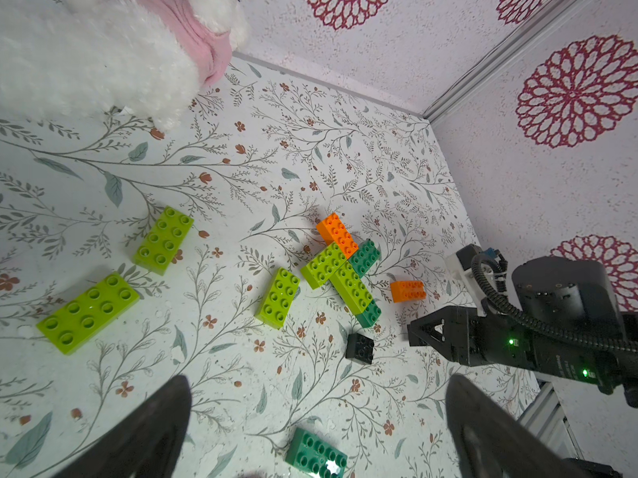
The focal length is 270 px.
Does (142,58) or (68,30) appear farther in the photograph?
(142,58)

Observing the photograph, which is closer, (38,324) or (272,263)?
(38,324)

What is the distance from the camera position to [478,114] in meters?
0.752

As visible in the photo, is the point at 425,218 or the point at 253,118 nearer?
the point at 253,118

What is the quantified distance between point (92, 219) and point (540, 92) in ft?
2.947

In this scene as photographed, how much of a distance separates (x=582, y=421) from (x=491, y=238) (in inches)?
16.90

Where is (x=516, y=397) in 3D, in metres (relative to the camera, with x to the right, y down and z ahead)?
(0.412, 0.309, 0.552)

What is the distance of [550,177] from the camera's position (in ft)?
2.054

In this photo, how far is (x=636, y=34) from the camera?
0.507 m

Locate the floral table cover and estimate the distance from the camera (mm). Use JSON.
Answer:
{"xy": [227, 165], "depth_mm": 377}

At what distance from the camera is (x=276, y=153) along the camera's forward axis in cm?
43.2

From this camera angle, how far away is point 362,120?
0.601 m

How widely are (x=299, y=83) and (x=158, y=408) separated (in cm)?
56.0

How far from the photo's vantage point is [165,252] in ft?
0.920

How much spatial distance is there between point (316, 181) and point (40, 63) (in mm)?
332

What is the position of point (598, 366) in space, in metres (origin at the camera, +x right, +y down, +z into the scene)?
(0.258, 0.110, 0.244)

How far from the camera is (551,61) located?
0.612 metres

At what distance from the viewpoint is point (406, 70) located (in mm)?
678
